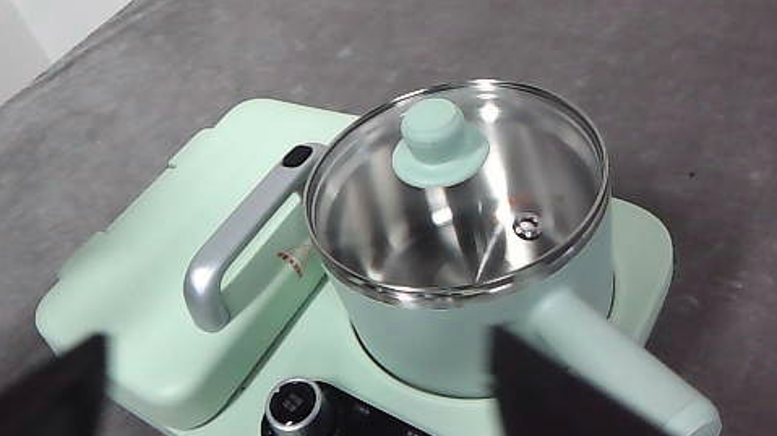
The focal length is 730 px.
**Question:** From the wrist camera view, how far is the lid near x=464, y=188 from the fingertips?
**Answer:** Approx. 26.1 centimeters

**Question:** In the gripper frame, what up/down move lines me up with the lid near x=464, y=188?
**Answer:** 6.6 centimeters down

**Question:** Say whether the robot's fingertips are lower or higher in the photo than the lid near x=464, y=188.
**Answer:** Lower

